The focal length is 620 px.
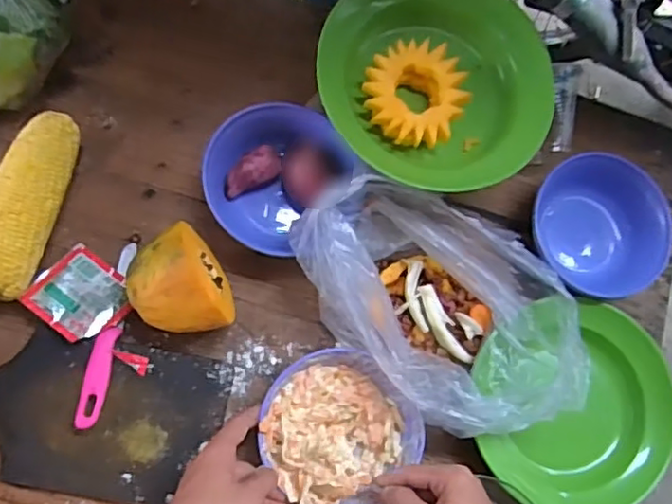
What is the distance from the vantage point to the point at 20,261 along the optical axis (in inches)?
21.11

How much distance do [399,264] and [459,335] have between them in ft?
0.305

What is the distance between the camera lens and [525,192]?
71.0 cm

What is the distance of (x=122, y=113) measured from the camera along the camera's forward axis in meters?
0.657

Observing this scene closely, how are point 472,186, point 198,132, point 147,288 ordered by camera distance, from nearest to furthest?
point 147,288
point 472,186
point 198,132

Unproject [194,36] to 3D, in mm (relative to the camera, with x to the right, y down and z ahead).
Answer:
(-151, -222, 694)

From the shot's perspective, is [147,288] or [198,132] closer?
[147,288]

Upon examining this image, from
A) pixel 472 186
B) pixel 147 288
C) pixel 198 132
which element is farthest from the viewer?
pixel 198 132

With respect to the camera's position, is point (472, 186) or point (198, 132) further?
point (198, 132)

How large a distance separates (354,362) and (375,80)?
0.853 ft

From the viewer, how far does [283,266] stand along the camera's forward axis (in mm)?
632

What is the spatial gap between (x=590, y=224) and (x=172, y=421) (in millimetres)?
511

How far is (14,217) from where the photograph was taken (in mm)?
537

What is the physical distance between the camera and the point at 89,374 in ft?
1.777

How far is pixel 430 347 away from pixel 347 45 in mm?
288

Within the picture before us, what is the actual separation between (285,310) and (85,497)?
25.4 cm

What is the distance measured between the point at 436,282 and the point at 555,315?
121 mm

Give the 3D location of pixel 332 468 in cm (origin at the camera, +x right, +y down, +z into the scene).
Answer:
(-0.4, 18.8, 51.4)

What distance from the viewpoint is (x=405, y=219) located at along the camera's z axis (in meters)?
0.614

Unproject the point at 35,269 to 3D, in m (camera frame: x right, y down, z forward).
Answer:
(-0.273, 0.019, 0.556)

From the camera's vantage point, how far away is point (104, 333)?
560mm

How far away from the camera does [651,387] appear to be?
64.3cm
